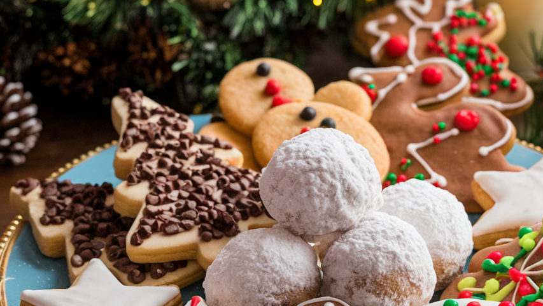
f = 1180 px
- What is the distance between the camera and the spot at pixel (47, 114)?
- 734 millimetres
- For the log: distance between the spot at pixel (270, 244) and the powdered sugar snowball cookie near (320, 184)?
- 34 millimetres
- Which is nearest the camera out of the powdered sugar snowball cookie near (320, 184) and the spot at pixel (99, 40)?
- the powdered sugar snowball cookie near (320, 184)
